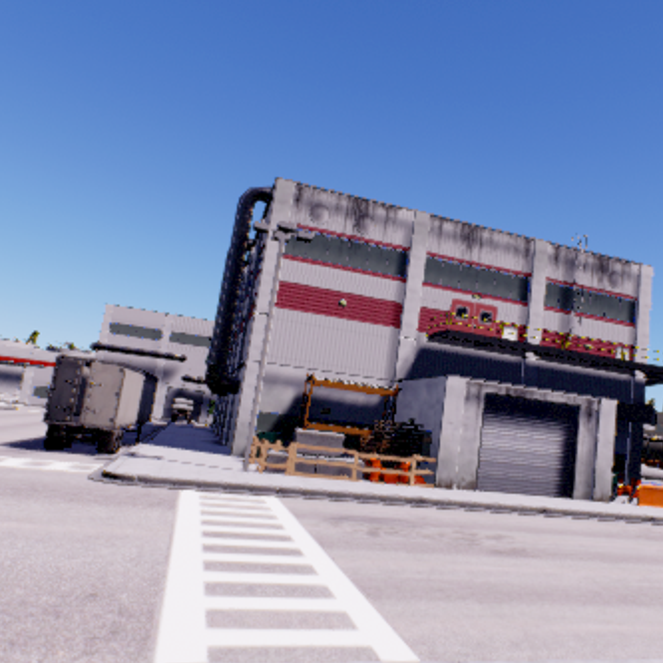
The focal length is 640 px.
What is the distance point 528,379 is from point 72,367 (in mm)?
24007

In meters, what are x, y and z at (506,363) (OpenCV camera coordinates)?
(10.73, 1.93, 37.13)

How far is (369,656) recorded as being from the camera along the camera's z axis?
7400mm

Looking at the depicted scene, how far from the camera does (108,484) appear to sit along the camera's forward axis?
20.2m

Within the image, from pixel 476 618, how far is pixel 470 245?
30.5 m

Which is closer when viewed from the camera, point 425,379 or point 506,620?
point 506,620

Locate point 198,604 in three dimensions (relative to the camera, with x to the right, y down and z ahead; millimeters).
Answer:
(-1674, 3629, 8963)

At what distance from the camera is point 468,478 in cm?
2758

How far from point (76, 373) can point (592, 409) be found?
23.0 meters

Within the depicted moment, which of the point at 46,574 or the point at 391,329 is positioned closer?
the point at 46,574

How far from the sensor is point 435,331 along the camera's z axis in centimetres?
3648

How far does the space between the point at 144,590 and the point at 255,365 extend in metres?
24.9

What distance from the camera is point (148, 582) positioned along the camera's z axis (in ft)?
32.4

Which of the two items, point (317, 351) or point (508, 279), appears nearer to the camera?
point (317, 351)

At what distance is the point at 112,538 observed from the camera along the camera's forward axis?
12694mm

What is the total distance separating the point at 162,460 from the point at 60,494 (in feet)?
31.1

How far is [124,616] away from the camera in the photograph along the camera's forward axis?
8.28m

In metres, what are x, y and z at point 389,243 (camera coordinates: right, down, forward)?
(3.58, -5.04, 36.53)

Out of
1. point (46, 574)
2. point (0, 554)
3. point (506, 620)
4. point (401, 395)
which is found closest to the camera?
point (506, 620)

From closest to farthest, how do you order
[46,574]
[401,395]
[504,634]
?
[504,634] < [46,574] < [401,395]

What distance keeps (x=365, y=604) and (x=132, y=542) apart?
16.5 ft

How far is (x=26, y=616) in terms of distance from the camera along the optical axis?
8061mm

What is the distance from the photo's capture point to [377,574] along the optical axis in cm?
1147
